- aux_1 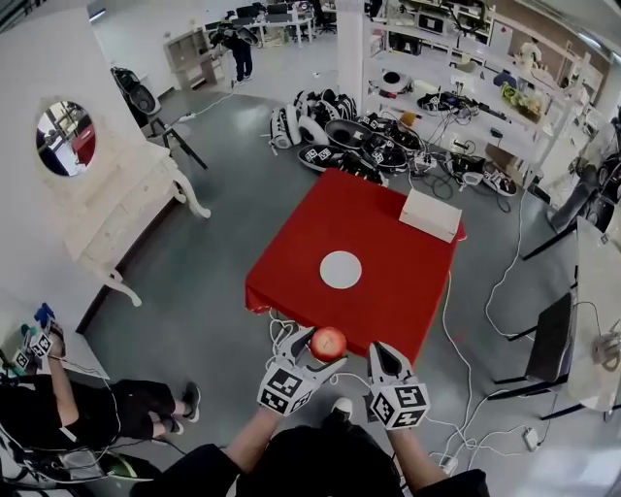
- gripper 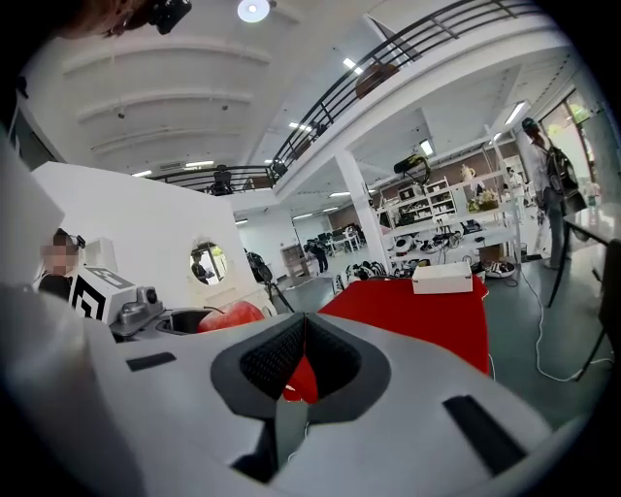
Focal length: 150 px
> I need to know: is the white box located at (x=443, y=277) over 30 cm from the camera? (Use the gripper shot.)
yes
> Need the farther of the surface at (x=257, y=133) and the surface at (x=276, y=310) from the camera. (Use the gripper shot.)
the surface at (x=257, y=133)
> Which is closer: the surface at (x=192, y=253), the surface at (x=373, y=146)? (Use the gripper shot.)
the surface at (x=192, y=253)
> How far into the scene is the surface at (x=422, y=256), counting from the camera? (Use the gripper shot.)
about 184 cm
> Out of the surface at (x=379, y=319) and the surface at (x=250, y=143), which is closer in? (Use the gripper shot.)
the surface at (x=379, y=319)
